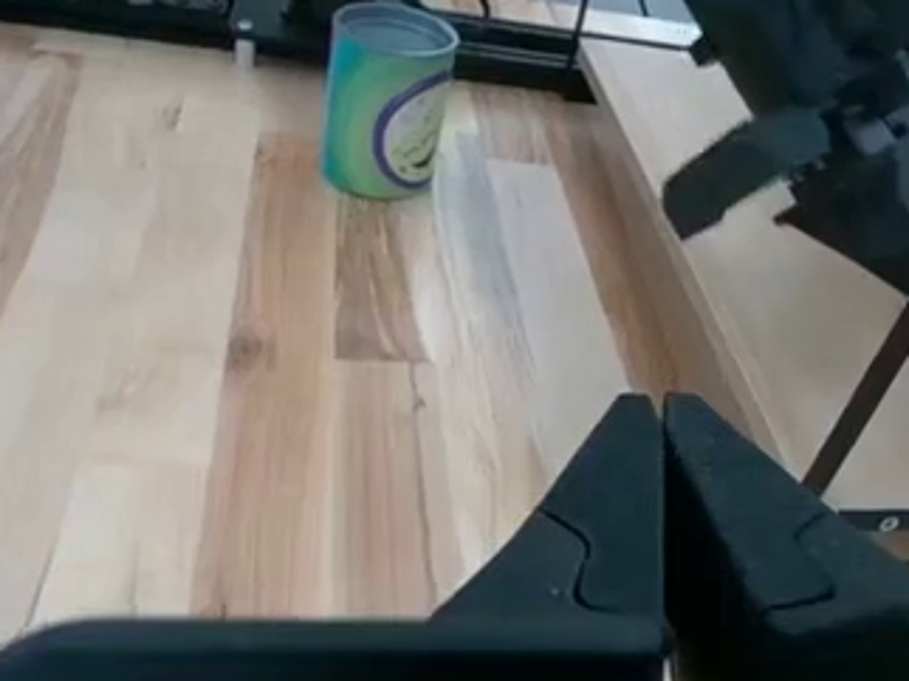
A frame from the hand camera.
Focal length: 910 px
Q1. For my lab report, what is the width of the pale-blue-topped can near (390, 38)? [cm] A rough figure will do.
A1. 6 centimetres.

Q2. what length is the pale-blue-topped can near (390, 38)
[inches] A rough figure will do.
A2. 4 inches.

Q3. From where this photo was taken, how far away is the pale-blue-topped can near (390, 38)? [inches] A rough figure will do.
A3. 19 inches.

